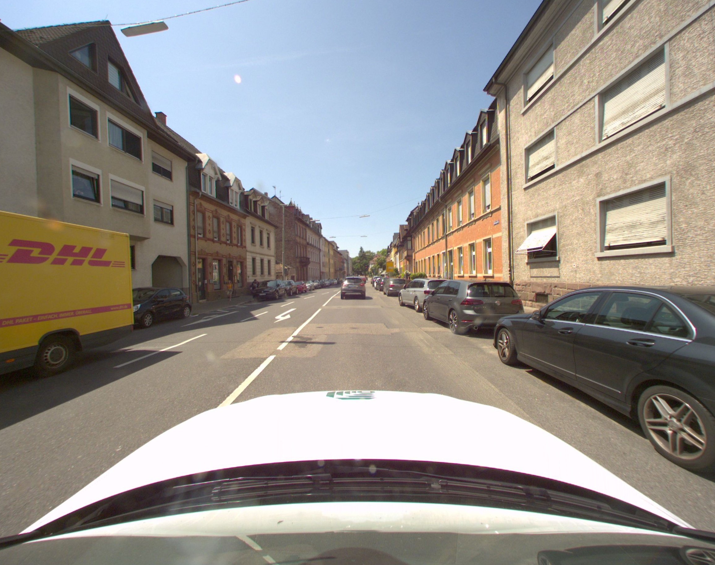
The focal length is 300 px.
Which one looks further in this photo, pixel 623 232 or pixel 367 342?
pixel 623 232

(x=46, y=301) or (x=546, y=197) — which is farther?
(x=546, y=197)

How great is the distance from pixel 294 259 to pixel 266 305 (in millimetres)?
30418

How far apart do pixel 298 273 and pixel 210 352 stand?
44.7m

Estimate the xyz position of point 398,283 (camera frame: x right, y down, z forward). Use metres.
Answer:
(3.07, 0.06, 23.22)

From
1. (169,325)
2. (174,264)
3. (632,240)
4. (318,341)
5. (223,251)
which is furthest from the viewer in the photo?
(223,251)

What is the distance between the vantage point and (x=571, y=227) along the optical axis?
9833 mm

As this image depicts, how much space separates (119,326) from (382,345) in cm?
575

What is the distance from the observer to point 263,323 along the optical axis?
404 inches

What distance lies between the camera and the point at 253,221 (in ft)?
102

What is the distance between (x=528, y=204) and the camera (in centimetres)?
1222

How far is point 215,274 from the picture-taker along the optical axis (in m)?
23.4

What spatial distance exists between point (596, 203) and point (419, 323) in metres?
6.04

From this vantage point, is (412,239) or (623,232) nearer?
(623,232)

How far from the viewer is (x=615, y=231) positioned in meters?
8.36

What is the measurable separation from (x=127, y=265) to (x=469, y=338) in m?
8.11

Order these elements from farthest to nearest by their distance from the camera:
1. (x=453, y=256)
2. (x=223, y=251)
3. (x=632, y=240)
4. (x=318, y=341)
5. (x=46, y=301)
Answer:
(x=223, y=251)
(x=453, y=256)
(x=632, y=240)
(x=318, y=341)
(x=46, y=301)

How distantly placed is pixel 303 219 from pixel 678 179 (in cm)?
5290

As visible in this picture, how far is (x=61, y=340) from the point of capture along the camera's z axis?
507 cm

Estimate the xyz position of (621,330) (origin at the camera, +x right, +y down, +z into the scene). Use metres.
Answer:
(2.62, 0.47, 3.09)

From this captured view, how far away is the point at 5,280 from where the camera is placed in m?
4.26

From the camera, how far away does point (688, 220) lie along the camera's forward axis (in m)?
6.44

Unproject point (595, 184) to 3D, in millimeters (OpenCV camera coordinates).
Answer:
(6802, -2776, 8816)
